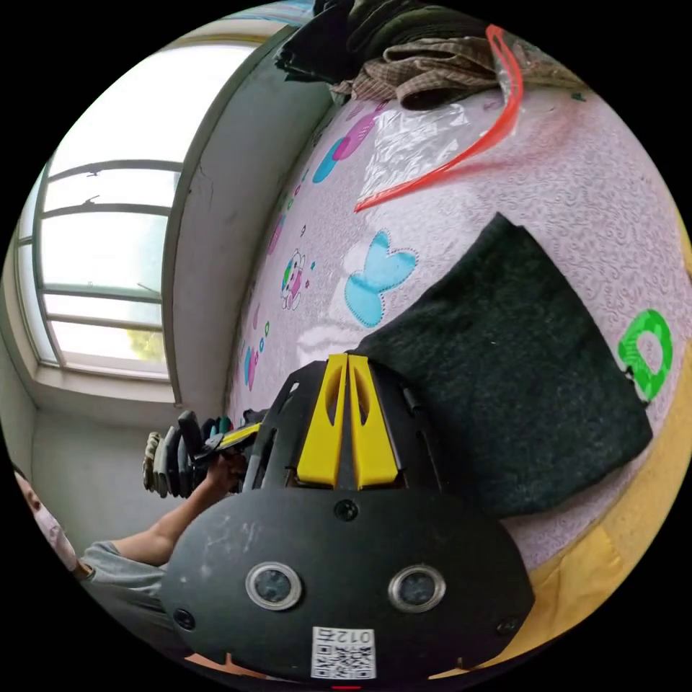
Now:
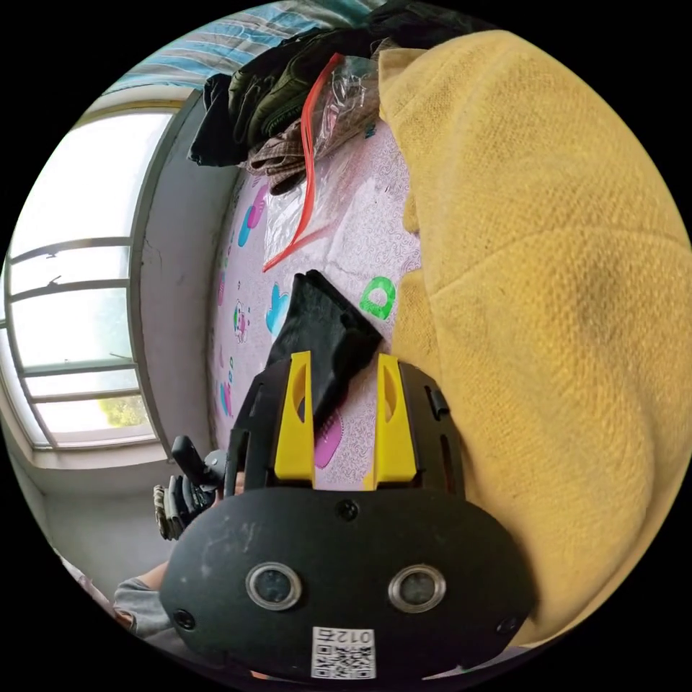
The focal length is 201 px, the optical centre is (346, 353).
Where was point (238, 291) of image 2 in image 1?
[299, 239]
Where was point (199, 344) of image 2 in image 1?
[235, 294]
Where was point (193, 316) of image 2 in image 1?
[236, 262]
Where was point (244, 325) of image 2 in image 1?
[298, 286]
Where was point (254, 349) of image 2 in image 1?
[305, 326]
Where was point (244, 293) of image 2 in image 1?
[309, 241]
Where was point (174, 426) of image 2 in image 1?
[188, 374]
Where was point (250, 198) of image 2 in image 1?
[341, 131]
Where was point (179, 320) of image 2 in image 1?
[219, 263]
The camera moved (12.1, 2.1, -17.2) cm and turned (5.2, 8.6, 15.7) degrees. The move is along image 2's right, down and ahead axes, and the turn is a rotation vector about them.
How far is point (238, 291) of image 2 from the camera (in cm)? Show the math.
In image 1: (299, 239)
Lens distortion: too large to triangulate
Depth ≈ 60.1 cm
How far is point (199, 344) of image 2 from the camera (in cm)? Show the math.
In image 1: (235, 294)
Lens distortion: too large to triangulate
Depth ≈ 115.8 cm
